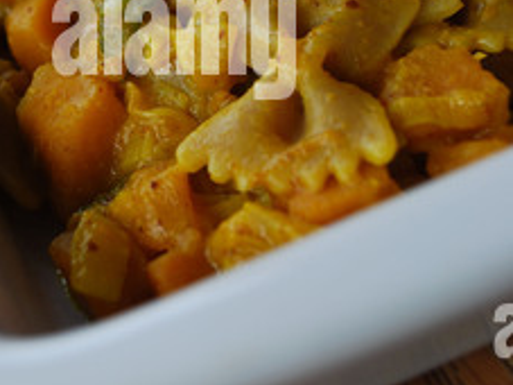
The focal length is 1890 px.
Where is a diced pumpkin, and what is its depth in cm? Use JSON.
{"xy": [73, 134], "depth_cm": 30.8}
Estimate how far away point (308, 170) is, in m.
0.28
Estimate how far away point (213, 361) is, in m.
0.24
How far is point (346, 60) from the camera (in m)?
0.29
